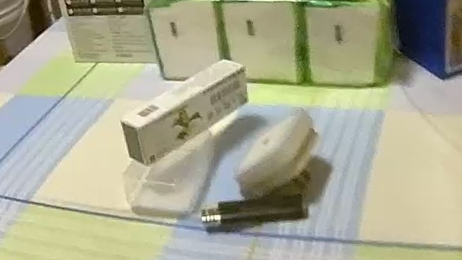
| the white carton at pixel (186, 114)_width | 44 mm |
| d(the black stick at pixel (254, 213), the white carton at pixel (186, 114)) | 104 mm |
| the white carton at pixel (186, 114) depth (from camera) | 476 mm |
